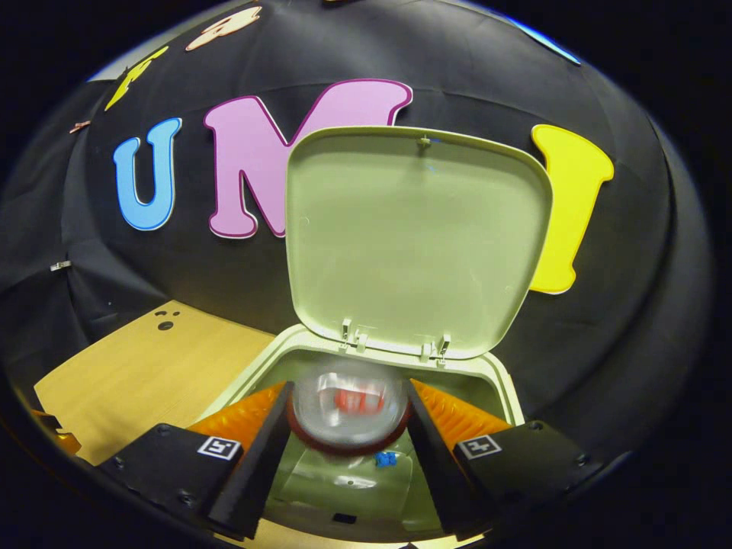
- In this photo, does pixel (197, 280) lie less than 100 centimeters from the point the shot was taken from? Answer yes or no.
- Yes.
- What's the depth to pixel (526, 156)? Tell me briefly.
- Its depth is about 11.4 centimeters.
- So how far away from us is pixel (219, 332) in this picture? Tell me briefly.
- Close to 59.1 centimeters.
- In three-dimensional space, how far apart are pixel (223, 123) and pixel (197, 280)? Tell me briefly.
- My estimate is 43.6 centimeters.
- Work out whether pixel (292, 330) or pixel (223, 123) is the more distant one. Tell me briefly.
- Pixel (223, 123), I'd say.
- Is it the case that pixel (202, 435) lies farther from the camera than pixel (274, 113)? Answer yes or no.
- No.
